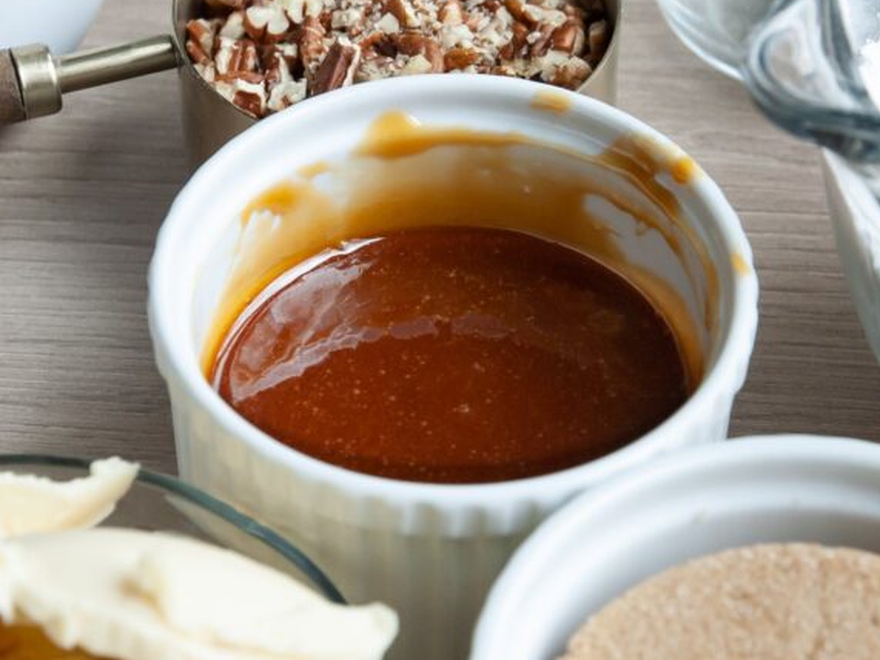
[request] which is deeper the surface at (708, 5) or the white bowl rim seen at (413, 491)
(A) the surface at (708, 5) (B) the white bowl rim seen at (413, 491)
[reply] A
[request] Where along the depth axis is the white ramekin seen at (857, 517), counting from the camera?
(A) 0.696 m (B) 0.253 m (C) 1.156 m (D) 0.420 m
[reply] D
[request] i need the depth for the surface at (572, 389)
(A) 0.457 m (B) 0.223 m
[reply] A
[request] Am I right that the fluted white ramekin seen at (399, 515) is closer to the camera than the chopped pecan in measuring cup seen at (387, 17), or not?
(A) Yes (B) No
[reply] A
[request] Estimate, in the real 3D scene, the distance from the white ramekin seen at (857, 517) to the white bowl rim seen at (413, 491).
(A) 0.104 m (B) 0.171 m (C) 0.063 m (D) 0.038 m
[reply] C
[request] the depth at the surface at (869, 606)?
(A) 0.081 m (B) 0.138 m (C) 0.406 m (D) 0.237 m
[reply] C
